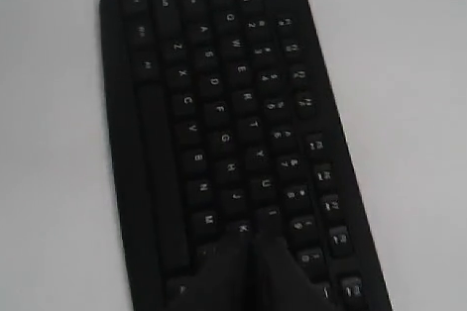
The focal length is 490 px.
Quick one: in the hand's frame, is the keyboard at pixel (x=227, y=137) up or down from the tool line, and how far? down 0.8 inches
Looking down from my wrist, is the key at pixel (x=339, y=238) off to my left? nope
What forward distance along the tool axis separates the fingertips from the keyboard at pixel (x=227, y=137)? 7.3 inches
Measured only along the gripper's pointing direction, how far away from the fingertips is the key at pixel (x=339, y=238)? 5.7 inches
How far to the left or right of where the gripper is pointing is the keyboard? left 0.4 inches
